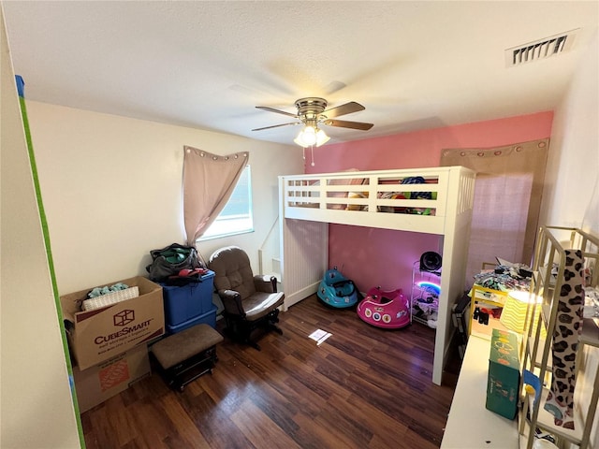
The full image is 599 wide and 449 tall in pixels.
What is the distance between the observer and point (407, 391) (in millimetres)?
2047

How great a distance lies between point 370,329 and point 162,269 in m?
2.38

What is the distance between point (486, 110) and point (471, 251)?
144cm

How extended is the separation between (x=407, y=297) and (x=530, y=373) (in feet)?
8.19

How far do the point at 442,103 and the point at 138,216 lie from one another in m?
2.96

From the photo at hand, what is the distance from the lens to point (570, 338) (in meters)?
0.64

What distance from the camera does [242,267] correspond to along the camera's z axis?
306 centimetres

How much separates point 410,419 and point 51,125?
3.58 metres

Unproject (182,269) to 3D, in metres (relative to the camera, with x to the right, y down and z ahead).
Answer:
(-1.18, 0.46, 2.45)

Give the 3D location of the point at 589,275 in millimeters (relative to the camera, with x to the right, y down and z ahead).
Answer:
(1074, 189, 902)

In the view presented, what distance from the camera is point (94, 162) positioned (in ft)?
7.04

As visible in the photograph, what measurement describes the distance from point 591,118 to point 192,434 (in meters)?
2.91

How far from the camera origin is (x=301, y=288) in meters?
3.63

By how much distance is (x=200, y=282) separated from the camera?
2467mm

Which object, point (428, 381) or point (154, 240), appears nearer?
point (428, 381)

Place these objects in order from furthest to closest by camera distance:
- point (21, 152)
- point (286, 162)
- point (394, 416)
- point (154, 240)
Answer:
point (286, 162) > point (154, 240) > point (394, 416) > point (21, 152)

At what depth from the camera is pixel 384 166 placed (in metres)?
3.27

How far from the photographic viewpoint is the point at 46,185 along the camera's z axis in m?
1.94

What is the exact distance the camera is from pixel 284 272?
3.29m

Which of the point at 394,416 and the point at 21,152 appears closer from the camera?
the point at 21,152

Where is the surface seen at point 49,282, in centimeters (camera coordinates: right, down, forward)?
(-51, 12, 49)

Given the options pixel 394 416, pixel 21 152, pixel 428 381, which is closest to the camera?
pixel 21 152

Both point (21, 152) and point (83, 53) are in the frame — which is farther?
point (83, 53)
